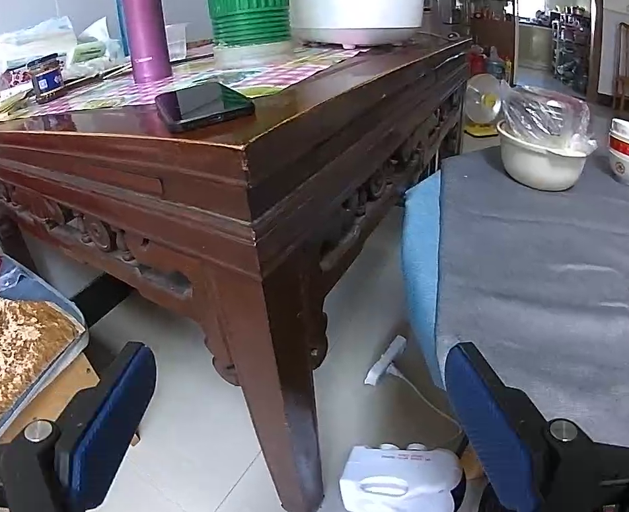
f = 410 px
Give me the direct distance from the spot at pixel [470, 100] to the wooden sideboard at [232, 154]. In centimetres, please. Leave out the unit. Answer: 266.9
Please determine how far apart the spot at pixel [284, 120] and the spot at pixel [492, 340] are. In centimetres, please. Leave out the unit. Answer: 27.2
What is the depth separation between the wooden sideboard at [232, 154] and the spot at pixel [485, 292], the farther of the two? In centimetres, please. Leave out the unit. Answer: 15.3
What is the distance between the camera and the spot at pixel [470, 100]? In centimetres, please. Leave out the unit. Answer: 247.5
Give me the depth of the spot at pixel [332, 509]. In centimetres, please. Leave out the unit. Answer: 75.6
